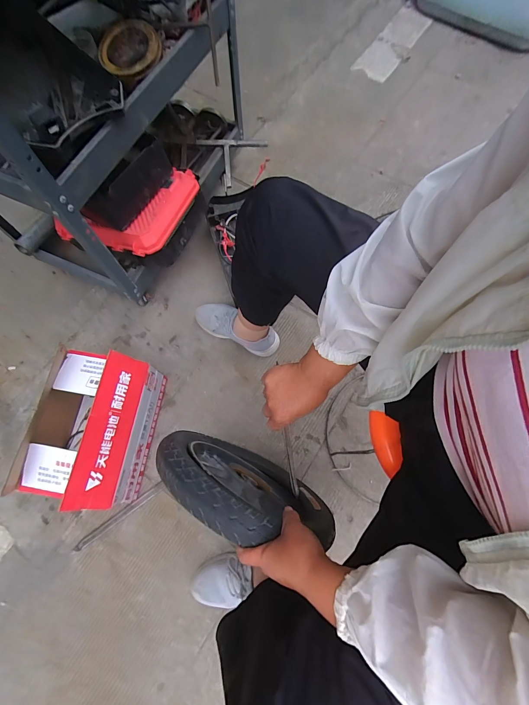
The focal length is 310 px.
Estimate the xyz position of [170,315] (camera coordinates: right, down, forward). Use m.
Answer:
(-0.275, -0.107, 0.917)

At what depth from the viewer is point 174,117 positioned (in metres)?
0.950

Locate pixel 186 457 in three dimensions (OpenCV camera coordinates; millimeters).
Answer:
(-122, 165, 490)

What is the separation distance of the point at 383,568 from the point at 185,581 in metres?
0.599

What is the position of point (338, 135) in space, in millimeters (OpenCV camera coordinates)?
(272, -802, 1151)

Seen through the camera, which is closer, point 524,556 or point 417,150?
point 524,556

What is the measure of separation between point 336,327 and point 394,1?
206.2 cm

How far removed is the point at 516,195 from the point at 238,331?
2.125 ft

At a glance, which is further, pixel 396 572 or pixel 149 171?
pixel 149 171

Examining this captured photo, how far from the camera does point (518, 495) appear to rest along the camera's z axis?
0.604 feet

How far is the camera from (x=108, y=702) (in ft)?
2.119

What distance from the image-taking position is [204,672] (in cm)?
66.0

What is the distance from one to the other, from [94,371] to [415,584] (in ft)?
2.314

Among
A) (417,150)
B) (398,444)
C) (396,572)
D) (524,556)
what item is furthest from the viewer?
(417,150)

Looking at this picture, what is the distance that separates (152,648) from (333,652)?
594 mm

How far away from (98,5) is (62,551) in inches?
49.01

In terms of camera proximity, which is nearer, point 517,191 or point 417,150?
point 517,191

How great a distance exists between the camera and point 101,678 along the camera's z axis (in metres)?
0.661

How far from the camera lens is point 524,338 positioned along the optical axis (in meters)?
0.179

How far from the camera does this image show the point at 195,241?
38.07 inches

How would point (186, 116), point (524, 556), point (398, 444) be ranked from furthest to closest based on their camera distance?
point (186, 116) → point (398, 444) → point (524, 556)

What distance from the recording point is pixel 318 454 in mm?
781

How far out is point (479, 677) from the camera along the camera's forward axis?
0.212 meters
